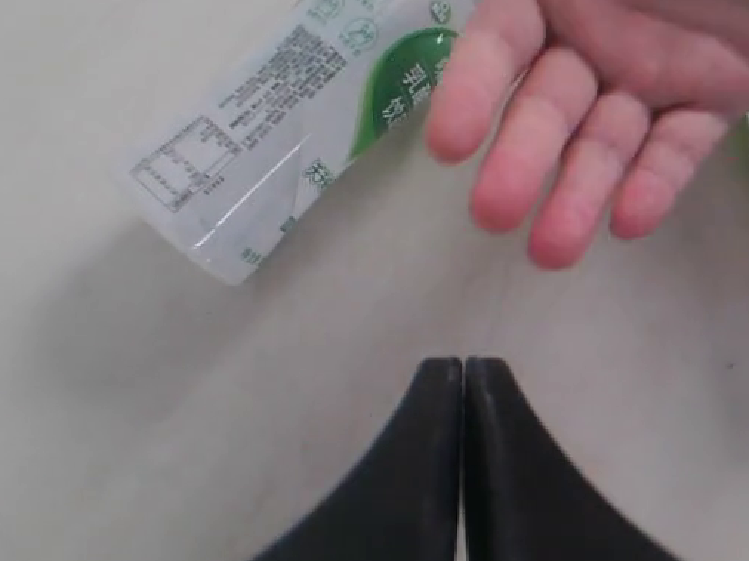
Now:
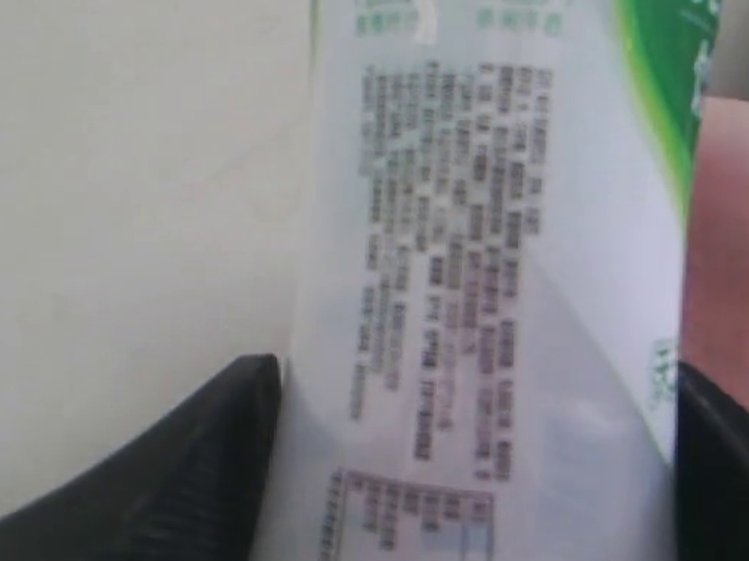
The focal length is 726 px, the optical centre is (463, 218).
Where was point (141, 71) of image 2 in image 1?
[81, 50]
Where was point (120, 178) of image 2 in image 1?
[95, 152]
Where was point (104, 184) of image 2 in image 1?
[82, 163]
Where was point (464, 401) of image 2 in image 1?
moved
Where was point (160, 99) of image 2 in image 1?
[108, 70]
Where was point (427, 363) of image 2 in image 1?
moved
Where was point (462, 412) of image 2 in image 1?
moved
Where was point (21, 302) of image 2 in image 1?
[40, 296]
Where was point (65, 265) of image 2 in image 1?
[71, 248]
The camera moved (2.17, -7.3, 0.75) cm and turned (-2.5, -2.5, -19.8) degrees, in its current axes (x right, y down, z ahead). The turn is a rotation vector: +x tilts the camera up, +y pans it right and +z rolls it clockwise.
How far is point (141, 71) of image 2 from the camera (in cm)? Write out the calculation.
In image 1: (81, 50)
Lens distortion: small
With the camera's turn undone = (81, 50) rotated by (2.5, 2.5, 19.8) degrees = (198, -94)
Shift in y = -94 - 71 = -165 px
Pixels from centre = -94 - 218 = -312 px
Depth = (focal length * move down - pixels from centre * move ahead) / shift = (726 * (-7.3) - (-312) * 0.75) / (-165) = (-5299.8 - (-234)) / (-165) = -5065.8 / (-165) = 30.7 cm
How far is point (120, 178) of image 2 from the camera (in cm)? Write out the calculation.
In image 1: (95, 152)
Lens distortion: small
With the camera's turn undone = (95, 152) rotated by (2.5, 2.5, 19.8) degrees = (179, 8)
Shift in y = 8 - 178 = -170 px
Pixels from centre = 8 - 218 = -210 px
Depth = (focal length * move down - pixels from centre * move ahead) / shift = (726 * (-7.3) - (-210) * 0.75) / (-170) = (-5299.8 - (-157.5)) / (-170) = -5142.3 / (-170) = 30.2 cm
